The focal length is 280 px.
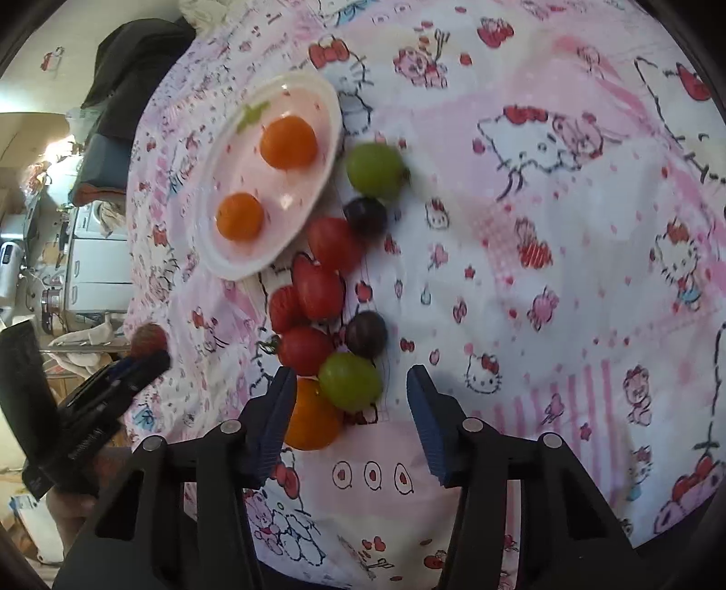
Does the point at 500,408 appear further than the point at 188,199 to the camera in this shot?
No

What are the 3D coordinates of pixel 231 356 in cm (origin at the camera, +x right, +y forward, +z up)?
(-11.3, 24.3, -5.1)

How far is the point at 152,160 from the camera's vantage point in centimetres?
36.9

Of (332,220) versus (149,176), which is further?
(149,176)

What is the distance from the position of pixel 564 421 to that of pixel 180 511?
0.147 meters

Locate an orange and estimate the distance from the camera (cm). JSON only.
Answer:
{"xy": [313, 422], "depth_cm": 14.1}

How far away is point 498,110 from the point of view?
0.349ft

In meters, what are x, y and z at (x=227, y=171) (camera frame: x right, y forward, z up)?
(-0.136, 0.261, 0.143)

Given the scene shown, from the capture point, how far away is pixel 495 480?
0.053 meters

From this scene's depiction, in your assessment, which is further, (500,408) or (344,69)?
(344,69)

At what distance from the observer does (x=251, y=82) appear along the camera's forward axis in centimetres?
23.8

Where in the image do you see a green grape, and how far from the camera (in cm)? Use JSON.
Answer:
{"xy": [349, 381], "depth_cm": 13.6}

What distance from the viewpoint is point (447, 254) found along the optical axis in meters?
0.131

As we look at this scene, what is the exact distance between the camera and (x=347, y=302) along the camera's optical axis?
16.9cm

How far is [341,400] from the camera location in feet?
0.453

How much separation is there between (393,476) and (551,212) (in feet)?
0.491

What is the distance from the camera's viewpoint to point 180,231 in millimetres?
313

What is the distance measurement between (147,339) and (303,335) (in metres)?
0.127

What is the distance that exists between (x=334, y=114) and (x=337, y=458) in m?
0.227
